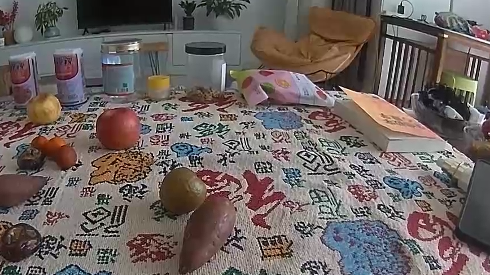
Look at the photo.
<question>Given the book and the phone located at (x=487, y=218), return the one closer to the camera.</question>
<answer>The phone.</answer>
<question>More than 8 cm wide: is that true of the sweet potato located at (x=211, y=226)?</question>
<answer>No.</answer>
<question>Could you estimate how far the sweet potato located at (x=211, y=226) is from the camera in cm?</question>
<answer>29.6 cm.</answer>
